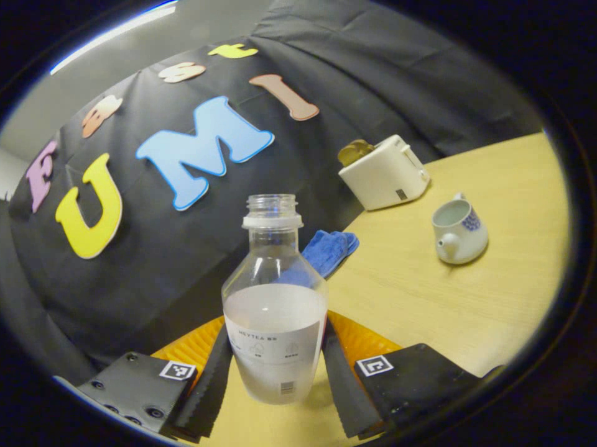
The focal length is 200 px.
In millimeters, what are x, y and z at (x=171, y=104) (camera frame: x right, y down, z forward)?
(-430, -495, 477)

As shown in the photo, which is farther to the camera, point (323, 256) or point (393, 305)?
point (323, 256)

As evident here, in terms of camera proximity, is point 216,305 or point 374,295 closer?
point 374,295

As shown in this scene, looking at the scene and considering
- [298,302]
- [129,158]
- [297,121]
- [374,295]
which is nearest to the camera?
[298,302]

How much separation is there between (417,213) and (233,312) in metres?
0.472

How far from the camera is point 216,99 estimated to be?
524 mm

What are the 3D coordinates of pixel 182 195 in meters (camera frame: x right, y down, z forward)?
(-0.321, -0.093, 0.482)

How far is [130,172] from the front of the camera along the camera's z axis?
433 mm

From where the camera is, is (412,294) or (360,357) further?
(412,294)

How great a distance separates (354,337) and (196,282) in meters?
0.513

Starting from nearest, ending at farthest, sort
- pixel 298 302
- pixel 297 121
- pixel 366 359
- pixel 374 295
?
pixel 366 359
pixel 298 302
pixel 374 295
pixel 297 121

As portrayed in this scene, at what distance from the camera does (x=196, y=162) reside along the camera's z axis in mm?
497

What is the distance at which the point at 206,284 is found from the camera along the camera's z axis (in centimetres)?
49.0

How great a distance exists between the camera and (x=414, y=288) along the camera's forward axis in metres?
0.244

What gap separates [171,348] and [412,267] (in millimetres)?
341

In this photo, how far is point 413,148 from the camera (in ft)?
1.888

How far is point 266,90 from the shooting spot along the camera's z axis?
1.922 feet

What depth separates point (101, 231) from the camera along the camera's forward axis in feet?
1.268

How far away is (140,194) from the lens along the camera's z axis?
442 millimetres

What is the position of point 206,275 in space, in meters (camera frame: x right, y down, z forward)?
(-0.251, 0.165, 0.492)

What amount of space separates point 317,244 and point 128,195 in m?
0.605

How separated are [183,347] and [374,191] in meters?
0.556

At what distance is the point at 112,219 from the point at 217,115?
1.665 ft
